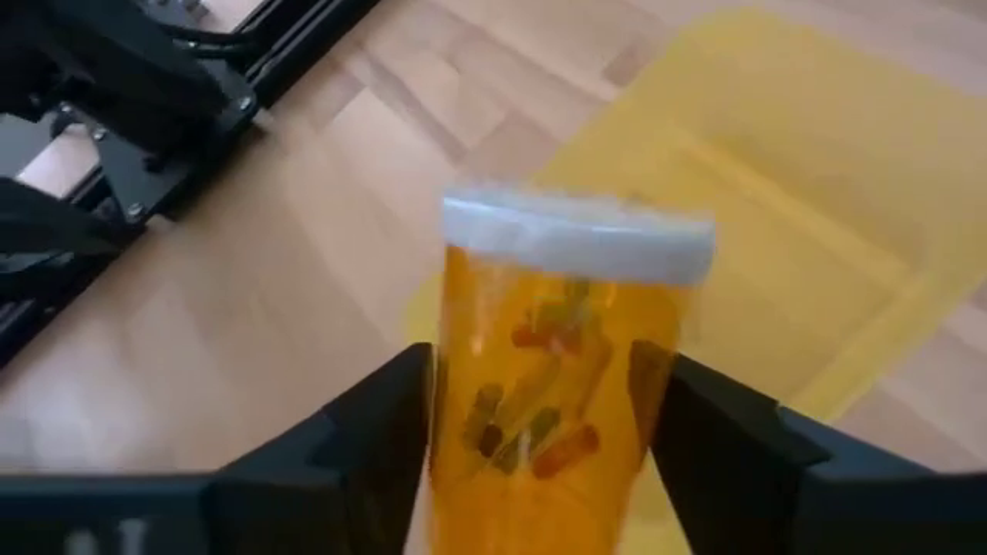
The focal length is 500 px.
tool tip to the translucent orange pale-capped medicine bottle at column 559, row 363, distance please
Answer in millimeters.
About 28 millimeters from the translucent orange pale-capped medicine bottle at column 559, row 363.
